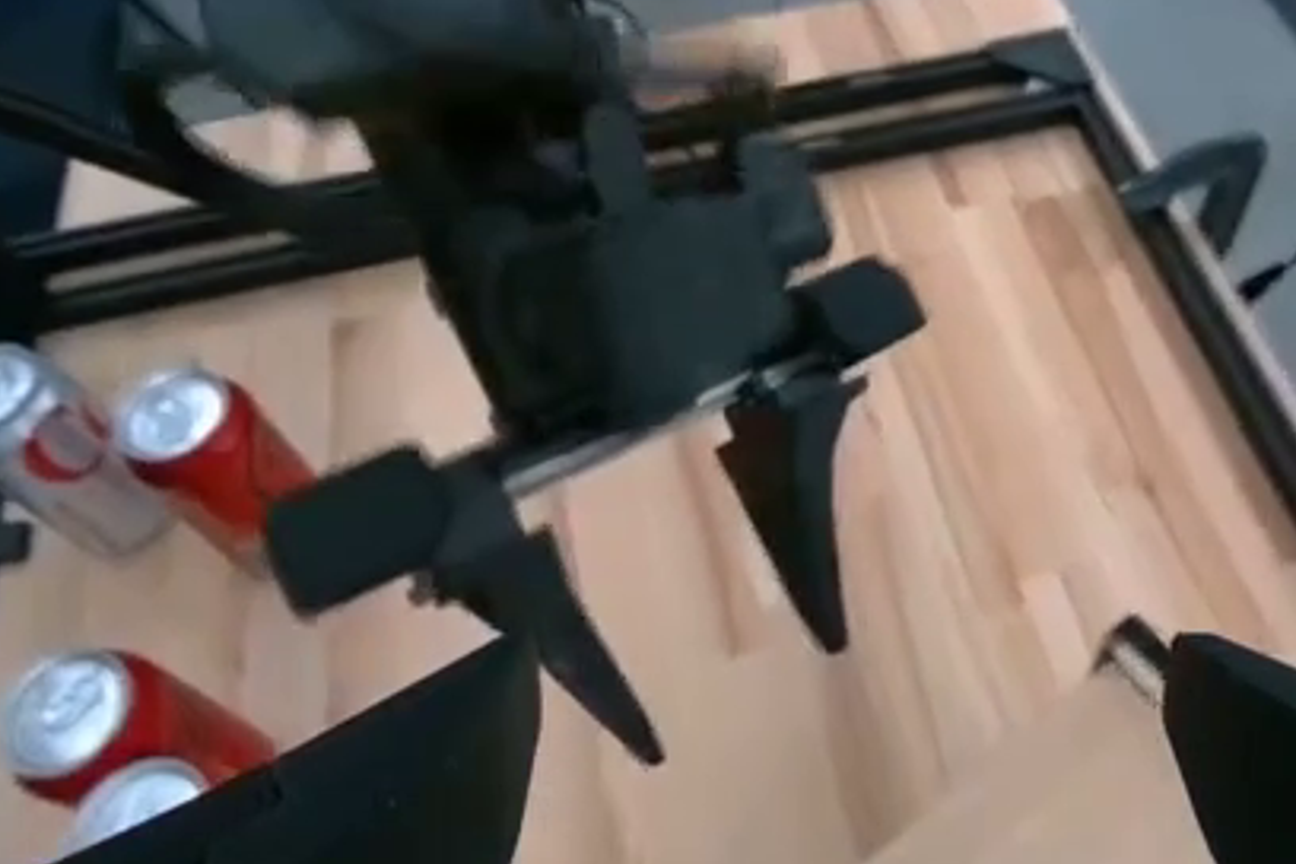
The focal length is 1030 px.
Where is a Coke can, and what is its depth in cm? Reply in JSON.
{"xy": [7, 411], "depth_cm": 49.6}
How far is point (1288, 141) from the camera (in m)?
1.94
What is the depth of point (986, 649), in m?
0.53
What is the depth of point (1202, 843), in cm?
34.0
